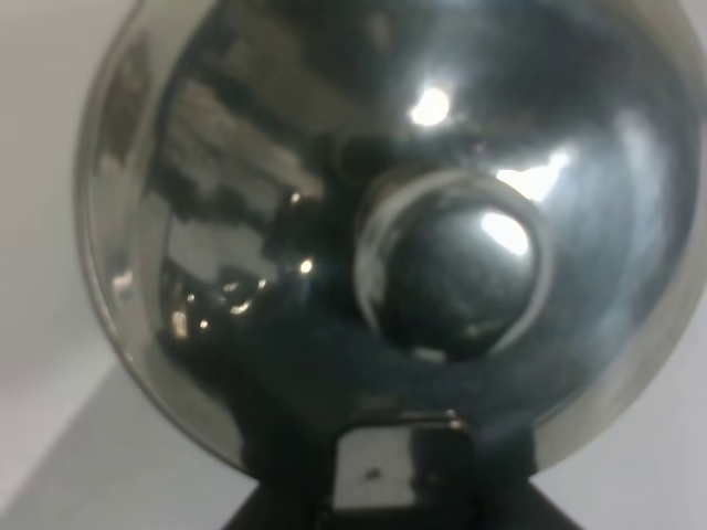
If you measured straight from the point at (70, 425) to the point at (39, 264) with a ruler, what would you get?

Looks like 93 mm.

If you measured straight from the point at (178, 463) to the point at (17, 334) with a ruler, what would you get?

Looks like 134 mm.

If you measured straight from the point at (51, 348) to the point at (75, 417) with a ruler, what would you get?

Looks like 50 mm.

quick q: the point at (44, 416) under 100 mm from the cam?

Nope.

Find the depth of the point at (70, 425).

The camera is 266 mm from the point at (70, 425).

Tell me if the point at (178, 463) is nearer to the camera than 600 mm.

Yep.

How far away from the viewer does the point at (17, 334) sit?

I'd say 211 mm.

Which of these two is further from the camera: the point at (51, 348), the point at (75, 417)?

The point at (75, 417) sits farther back.

